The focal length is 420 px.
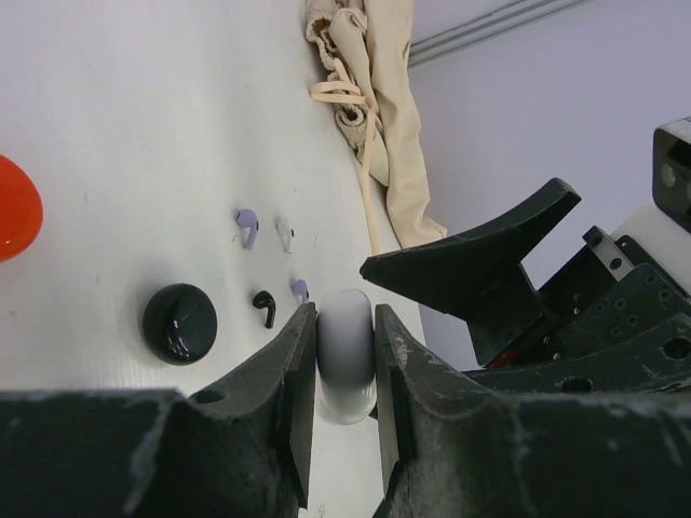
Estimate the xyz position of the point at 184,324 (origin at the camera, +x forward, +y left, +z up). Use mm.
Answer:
(245, 98, -39)

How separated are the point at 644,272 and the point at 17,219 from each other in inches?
10.28

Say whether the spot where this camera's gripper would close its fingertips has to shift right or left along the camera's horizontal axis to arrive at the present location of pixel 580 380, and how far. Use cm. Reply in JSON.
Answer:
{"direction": "right", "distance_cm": 8.3}

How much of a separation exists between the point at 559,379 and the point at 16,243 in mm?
221

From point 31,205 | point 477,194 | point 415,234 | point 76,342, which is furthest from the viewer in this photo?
point 477,194

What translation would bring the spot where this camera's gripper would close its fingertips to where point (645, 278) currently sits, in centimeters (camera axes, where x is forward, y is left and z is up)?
(2.0, -12.1, 1.1)

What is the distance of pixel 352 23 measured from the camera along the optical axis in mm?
560

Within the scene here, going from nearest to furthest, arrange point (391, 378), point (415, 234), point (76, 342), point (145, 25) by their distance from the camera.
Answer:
point (391, 378), point (76, 342), point (145, 25), point (415, 234)

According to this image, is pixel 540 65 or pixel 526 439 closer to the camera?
pixel 526 439

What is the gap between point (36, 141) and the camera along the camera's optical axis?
0.675 ft

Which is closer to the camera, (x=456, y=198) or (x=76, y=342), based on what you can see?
(x=76, y=342)

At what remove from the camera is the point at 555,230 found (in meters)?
0.75

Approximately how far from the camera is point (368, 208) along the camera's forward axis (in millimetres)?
631

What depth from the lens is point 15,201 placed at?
175 millimetres

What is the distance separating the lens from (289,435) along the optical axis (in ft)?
0.25

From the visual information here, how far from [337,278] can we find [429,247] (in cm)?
26.8

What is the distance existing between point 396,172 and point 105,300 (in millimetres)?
519

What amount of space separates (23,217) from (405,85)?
1.933ft

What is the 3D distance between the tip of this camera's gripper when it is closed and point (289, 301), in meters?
0.25

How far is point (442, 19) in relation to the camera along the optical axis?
770 mm

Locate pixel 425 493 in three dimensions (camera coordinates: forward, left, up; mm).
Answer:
(63, -11, -36)

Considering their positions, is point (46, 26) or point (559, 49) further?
point (559, 49)

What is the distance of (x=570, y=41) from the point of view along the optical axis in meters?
0.73

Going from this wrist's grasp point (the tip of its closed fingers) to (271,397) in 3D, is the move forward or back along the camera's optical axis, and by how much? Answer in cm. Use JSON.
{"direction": "back", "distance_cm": 7.8}

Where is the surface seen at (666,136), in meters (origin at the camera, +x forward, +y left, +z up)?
(0.172, -0.130, 0.050)

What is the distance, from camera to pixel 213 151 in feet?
1.08

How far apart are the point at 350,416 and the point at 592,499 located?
124 mm
